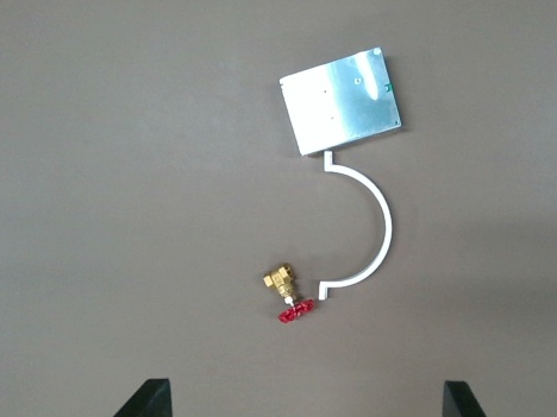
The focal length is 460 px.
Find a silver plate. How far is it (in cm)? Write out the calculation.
Pixel: (340, 101)
Edge pixels: (290, 117), (390, 86)
Span in the image = sqrt((390 - 290)^2 + (117 - 86)^2) = 105 px
Actual span ≈ 12.9 cm
Distance = focal length * actual span / span in the image = 460 * 12.9 / 105 = 56.5 cm
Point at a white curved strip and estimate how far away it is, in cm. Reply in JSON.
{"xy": [330, 166], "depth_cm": 59.9}
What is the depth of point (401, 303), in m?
0.633
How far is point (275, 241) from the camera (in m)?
0.639
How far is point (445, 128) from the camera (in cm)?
59.6
